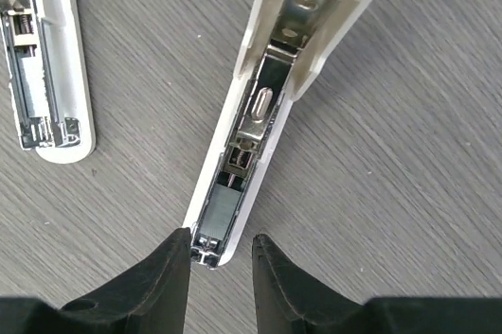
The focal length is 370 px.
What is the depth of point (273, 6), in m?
0.105
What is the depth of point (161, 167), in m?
0.190
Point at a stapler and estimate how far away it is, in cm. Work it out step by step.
Position in the image: (32, 1)
Edges: (9, 69), (83, 56)
Size in the image = √((83 - 9)² + (69 - 56)²) = 75 px
Real size ≈ 3.2 cm
Distance from the camera = focal length · real size / size in the image = 370 · 3.2 / 75 = 15.8 cm
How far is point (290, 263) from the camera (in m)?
0.106
